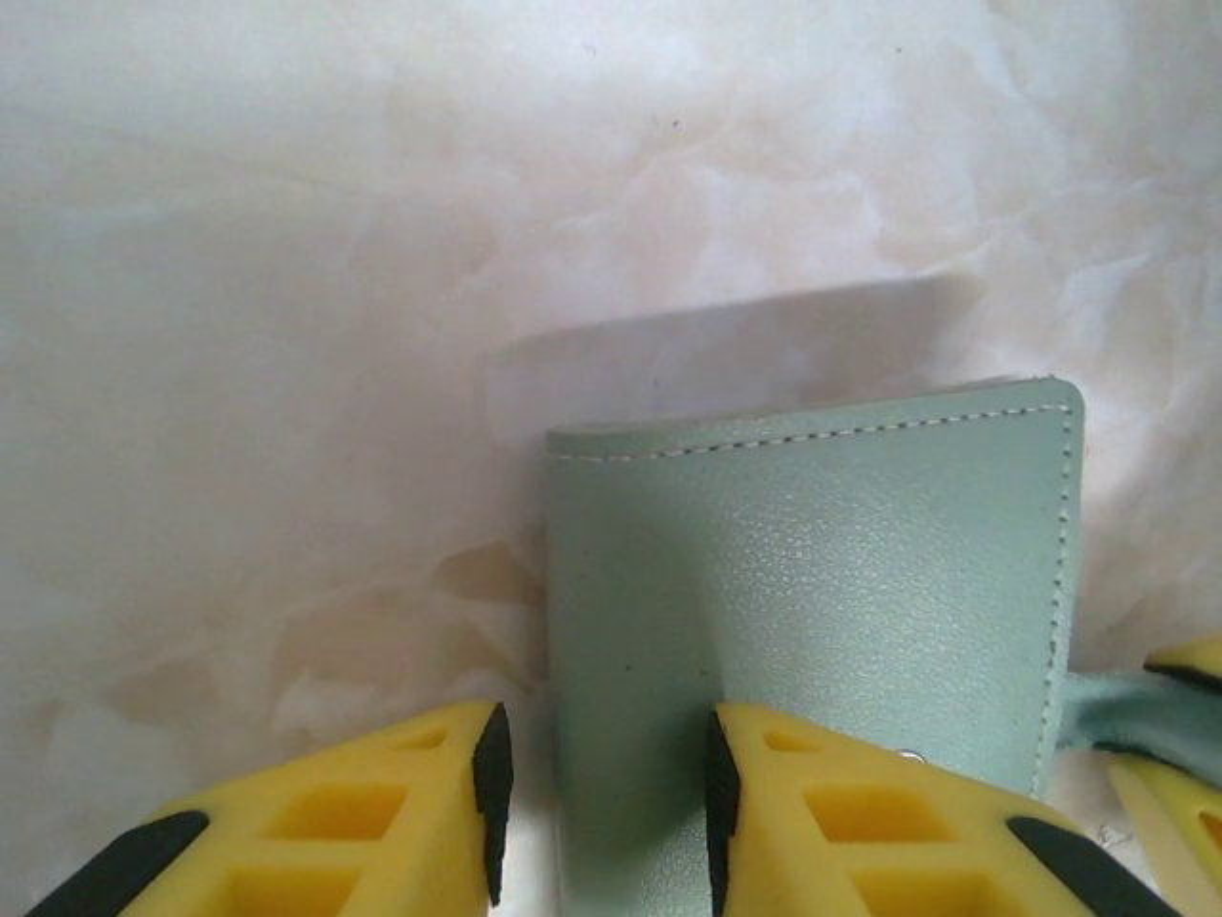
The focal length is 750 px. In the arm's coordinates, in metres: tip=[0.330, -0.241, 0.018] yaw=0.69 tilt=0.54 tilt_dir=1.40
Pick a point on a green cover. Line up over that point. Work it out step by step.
Green cover: pixel (860, 568)
Where the gripper would land: (604, 739)
Error right in the picture ≈ 0.028 m
Error up in the picture ≈ 0.022 m
Picture right, in the arm's axes = (cos(yaw), sin(yaw)) = (cos(0.69), sin(0.69)) = (0.771, 0.637)
Picture up, in the arm's axes = (-sin(yaw), cos(yaw)) = (-0.637, 0.771)
Move = error right × picture right + error up × picture up = 0.028 × (0.771, 0.637) + 0.022 × (-0.637, 0.771) = (0.008, 0.035) m
Goal = tip + move = (0.330, -0.241) + (0.008, 0.035) = (0.338, -0.206) m
Distance to move = √(0.008² + 0.035²) = 0.036 m
Lined up before the move (within 0.02 m)? 0.036 ≥ 0.02, so no
